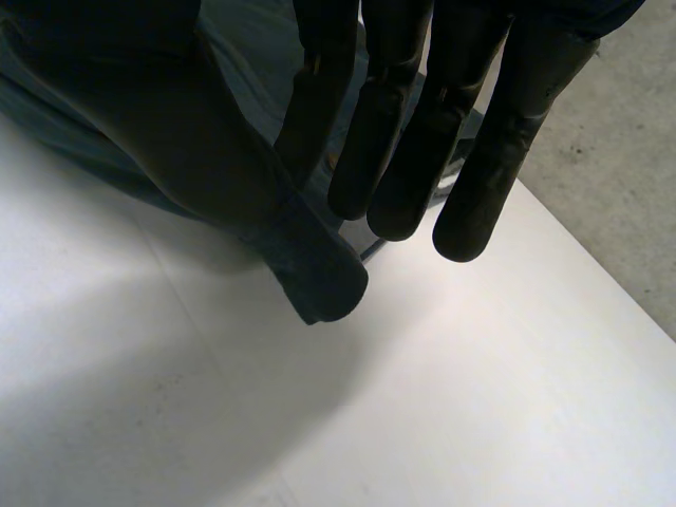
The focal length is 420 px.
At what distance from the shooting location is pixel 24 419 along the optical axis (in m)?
0.11

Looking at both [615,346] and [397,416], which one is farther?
[615,346]

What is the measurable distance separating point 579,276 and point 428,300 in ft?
0.98

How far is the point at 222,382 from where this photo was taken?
0.488 feet

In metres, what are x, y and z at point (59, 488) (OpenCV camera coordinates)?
(-0.071, 0.062, 0.107)

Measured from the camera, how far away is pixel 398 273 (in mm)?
254

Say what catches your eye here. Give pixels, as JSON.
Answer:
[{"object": "garment", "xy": [317, 278]}]

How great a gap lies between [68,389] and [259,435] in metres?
0.06

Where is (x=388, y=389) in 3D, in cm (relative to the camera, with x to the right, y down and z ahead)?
(2.5, 6.4, 19.0)

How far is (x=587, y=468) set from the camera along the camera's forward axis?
23.6 cm

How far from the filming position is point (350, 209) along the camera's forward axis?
14.0cm

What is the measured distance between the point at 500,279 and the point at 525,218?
0.19 m

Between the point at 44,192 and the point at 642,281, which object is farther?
the point at 642,281

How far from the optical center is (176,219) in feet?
0.61

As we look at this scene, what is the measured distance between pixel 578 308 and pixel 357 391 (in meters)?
0.30

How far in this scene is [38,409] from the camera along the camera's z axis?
0.12 m

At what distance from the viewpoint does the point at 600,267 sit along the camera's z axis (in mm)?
536

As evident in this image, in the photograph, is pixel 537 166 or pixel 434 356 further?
pixel 537 166
